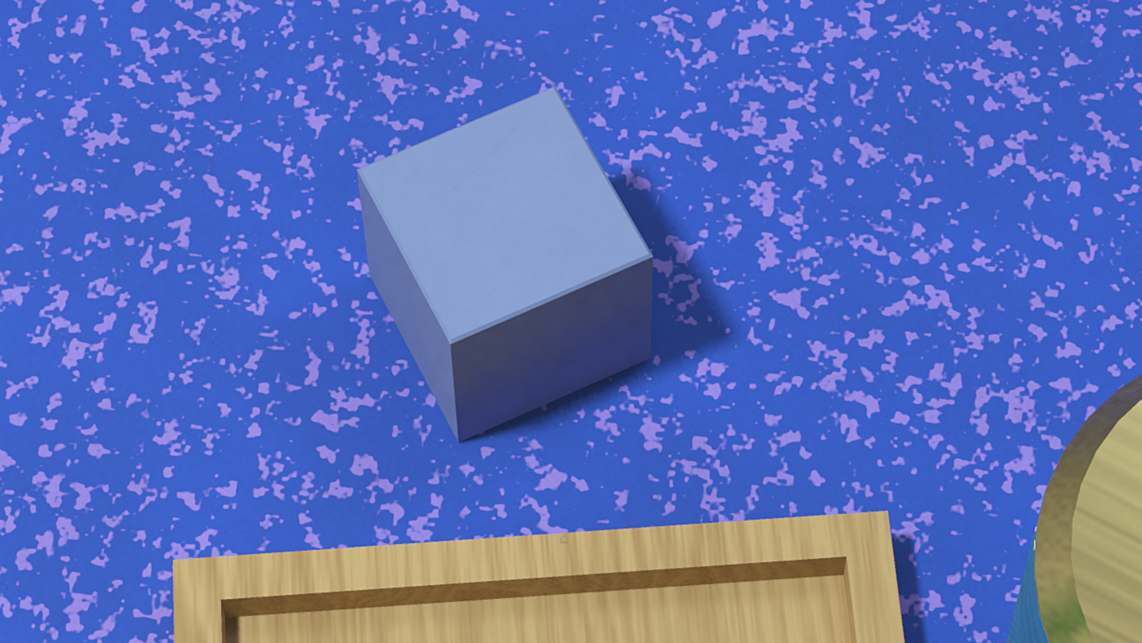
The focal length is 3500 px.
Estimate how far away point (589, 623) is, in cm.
55.3
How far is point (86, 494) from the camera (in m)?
0.57
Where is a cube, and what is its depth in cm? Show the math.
Position in the image: (507, 263)
Edge pixels: (452, 130), (567, 394)
Size in pixels = √((567 - 452)² + (394 - 130)²) = 288 px
True size ≈ 4.8 cm
Depth = focal length · true size / size in pixels = 3500 · 4.8 / 288 = 58.3 cm
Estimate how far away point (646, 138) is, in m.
0.60
